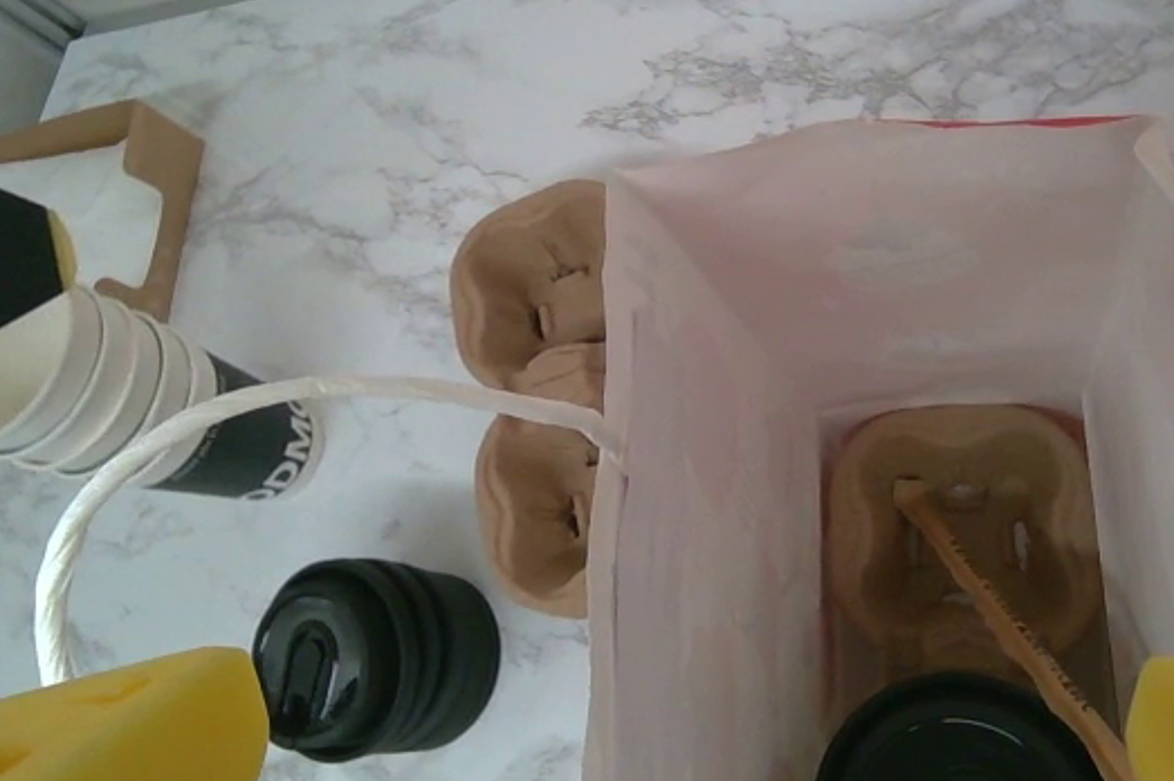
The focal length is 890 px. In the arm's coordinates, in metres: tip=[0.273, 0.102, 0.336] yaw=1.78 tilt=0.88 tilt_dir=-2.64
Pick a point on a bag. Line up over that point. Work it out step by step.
Bag: pixel (822, 279)
Spot straight below the gripper: (908, 716)
Error right in the image ≈ -0.008 m
Error up in the image ≈ 0.113 m
Image right, in the arm's axes = (cos(yaw), sin(yaw)) = (cos(1.78), sin(1.78)) = (-0.208, 0.978)
Image up, in the arm's axes = (-sin(yaw), cos(yaw)) = (-0.978, -0.208)
Move = error right × image right + error up × image up = -0.008 × (-0.208, 0.978) + 0.113 × (-0.978, -0.208) = (-0.109, -0.031) m
Target = tip + move = (0.273, 0.102) + (-0.109, -0.031) = (0.164, 0.071) m
Length of the move = √((-0.109)² + (-0.031)²) = 0.113 m
Lined up already (within 0.02 m)? 0.113 ≥ 0.02, so no
